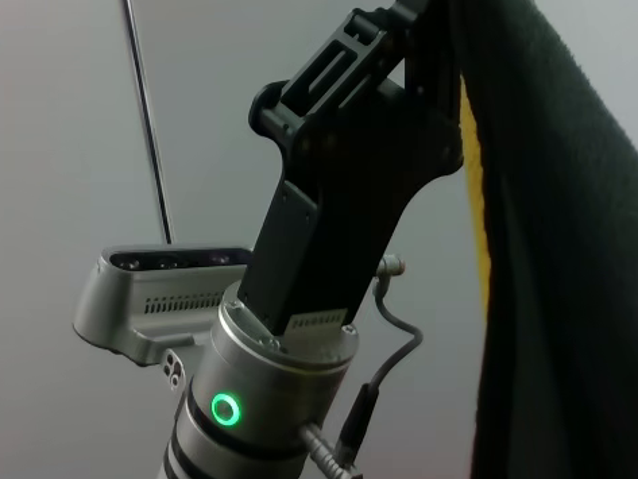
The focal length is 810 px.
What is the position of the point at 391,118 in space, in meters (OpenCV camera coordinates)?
(0.023, -0.038, 0.256)

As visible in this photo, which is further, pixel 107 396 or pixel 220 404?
pixel 107 396

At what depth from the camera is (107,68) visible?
693 mm

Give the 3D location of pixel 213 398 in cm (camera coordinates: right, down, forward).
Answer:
(-3.9, 5.9, 30.5)

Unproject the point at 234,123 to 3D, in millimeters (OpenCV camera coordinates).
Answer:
(-73, -99, 703)

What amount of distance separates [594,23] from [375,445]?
44.4cm

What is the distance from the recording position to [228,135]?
27.54 inches

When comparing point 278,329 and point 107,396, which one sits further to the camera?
point 107,396

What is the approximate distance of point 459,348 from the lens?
69.8 cm

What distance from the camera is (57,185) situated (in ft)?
2.18

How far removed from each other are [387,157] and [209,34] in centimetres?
49.0

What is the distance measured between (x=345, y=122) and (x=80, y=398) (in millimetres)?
454

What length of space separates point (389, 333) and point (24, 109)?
0.35 metres

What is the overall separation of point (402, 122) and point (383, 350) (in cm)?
44.6

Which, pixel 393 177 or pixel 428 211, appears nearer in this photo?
pixel 393 177

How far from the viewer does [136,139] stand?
0.69 meters

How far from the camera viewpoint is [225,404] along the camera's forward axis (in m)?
0.30

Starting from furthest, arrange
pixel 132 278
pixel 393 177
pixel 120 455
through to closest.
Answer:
pixel 120 455 > pixel 132 278 > pixel 393 177

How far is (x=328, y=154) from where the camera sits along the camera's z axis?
255 mm

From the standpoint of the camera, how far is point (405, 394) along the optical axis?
679 millimetres

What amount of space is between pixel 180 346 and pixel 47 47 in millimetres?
429

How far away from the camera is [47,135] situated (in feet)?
2.20

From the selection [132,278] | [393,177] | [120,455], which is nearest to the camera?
[393,177]
